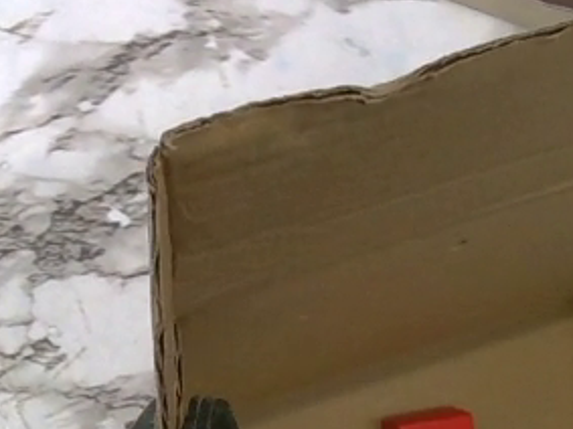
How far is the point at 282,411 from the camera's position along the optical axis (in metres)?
0.268

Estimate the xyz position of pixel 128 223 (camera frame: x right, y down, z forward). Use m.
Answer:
(-0.060, 0.004, 0.298)

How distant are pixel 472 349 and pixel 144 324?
0.122 meters

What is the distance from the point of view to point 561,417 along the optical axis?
0.994 feet

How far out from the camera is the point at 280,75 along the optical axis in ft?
1.110

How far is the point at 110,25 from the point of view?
1.073ft

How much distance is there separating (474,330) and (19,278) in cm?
16.6

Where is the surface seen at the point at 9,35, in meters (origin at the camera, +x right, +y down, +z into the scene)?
(-0.109, -0.070, 0.314)

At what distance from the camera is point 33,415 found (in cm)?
26.4

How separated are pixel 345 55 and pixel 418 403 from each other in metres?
0.151

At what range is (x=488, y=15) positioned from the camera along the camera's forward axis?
1.238 ft

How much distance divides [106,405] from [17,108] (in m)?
0.119

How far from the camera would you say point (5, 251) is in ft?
0.927

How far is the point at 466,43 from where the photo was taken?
14.50 inches

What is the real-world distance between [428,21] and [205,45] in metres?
0.102

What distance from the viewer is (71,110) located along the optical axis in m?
0.309

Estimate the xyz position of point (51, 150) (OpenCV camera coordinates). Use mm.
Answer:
(-89, -24, 301)

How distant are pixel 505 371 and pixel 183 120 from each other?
15.7 cm
